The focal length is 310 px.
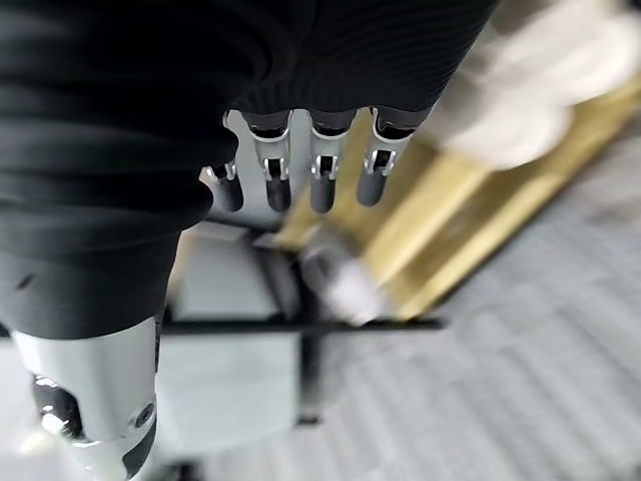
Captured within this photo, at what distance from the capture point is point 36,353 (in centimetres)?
6.5

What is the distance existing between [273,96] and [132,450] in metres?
0.100

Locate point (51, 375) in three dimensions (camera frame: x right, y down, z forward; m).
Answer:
(-0.054, 0.026, 0.068)

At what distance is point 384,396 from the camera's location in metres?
0.877

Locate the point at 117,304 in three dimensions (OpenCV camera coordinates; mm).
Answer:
(-39, 10, 65)

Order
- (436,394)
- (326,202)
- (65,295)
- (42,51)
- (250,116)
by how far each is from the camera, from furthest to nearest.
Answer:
(436,394)
(326,202)
(250,116)
(65,295)
(42,51)

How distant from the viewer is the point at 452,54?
7.2 centimetres

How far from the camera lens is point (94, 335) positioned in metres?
0.066

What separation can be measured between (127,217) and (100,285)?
0.016 m

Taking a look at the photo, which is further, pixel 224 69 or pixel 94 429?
pixel 94 429

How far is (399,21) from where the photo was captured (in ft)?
0.201

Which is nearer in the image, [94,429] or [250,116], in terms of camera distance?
[94,429]

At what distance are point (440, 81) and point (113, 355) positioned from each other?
103 millimetres

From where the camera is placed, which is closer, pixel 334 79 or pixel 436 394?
pixel 334 79

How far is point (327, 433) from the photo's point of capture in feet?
3.485

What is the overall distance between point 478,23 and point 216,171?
11.7 cm

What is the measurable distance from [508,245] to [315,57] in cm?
69.8

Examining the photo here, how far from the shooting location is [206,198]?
0.069 m

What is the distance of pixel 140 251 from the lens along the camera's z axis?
2.52 inches

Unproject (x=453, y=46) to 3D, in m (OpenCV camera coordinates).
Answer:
(0.032, -0.046, 0.070)

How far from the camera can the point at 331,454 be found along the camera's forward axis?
1037 mm

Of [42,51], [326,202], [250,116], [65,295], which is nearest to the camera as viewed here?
[42,51]
